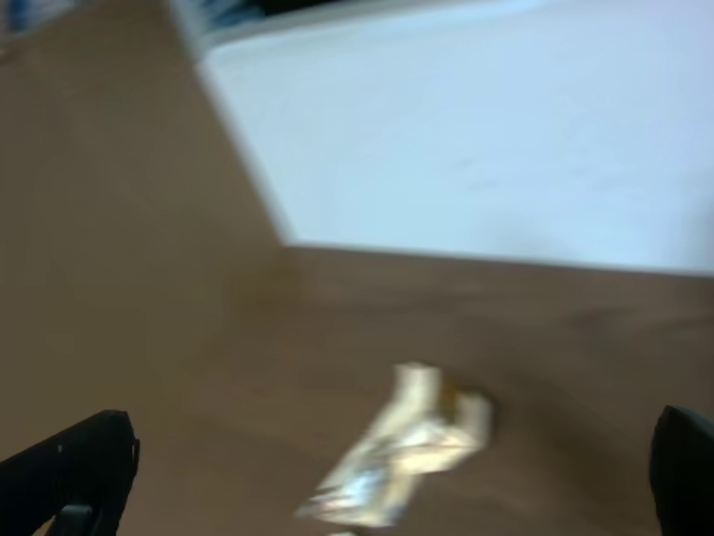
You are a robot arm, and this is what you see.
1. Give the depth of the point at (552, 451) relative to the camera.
50.6 cm or so.
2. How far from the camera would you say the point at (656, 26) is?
Approximately 44.3 cm.
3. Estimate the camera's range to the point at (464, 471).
Its depth is about 51.9 cm.
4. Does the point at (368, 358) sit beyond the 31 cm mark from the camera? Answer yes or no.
Yes.
